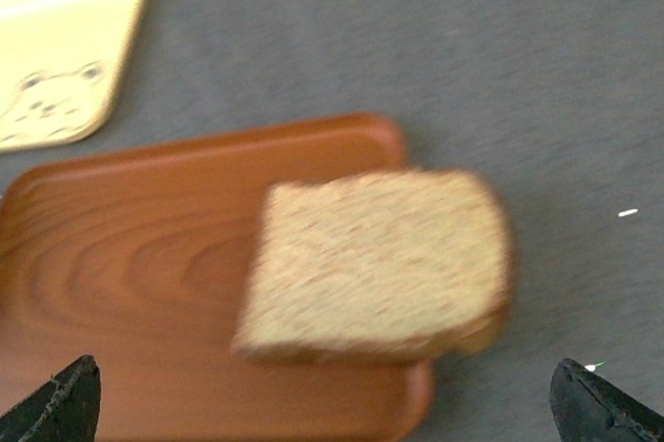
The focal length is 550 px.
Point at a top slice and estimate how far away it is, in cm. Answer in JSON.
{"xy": [382, 266], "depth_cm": 28.9}
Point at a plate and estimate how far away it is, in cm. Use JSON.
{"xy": [114, 262], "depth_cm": 37.2}
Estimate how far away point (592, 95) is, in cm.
34.7
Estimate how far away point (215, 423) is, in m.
0.298
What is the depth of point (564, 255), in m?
0.299
